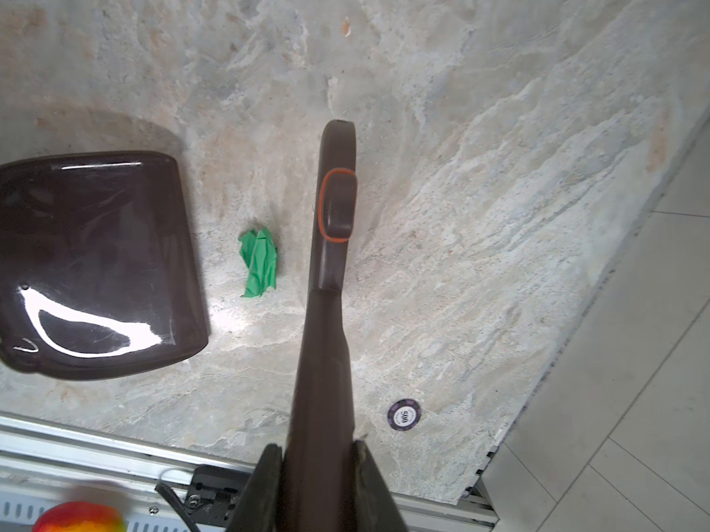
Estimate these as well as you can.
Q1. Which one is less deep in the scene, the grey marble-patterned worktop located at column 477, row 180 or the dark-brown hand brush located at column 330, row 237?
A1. the dark-brown hand brush

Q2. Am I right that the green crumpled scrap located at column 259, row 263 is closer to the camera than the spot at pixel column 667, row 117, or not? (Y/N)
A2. Y

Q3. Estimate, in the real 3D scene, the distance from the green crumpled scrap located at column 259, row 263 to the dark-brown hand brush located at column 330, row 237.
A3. 14.8 centimetres

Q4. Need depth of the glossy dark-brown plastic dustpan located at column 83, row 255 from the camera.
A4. 20.6 centimetres

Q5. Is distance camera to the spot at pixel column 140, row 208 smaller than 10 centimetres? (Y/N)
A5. N

